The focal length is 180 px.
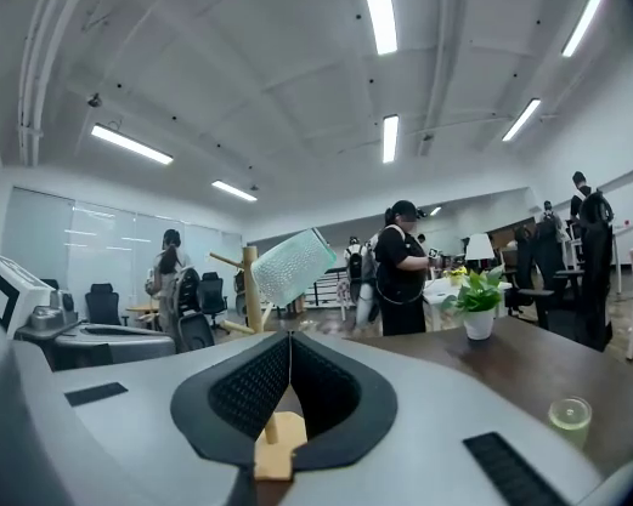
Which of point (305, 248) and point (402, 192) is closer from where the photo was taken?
point (305, 248)

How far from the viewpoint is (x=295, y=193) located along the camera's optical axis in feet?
15.421

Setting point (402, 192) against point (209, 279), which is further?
point (402, 192)

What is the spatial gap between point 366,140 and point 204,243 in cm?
418.6

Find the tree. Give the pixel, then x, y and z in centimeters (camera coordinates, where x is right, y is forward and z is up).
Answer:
[253,288], at (-8.9, 25.1, -5.1)

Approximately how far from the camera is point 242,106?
7.226 ft

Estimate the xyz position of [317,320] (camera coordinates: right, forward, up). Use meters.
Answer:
(0.038, 3.474, -1.317)

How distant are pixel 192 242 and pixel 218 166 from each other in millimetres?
1740

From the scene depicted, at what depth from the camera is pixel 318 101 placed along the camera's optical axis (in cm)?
239.7

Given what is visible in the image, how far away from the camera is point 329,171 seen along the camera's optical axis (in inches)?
172.68

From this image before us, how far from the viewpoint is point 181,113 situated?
76.50 inches

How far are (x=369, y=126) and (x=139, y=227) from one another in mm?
4676

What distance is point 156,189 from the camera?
2633mm

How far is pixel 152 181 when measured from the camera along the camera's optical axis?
2549 millimetres

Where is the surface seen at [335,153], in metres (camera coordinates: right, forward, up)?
(0.479, 3.824, 2.241)

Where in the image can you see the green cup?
(570,414)

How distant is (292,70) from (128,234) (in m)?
3.621

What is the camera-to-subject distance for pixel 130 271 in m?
2.127

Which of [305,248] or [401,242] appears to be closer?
[305,248]
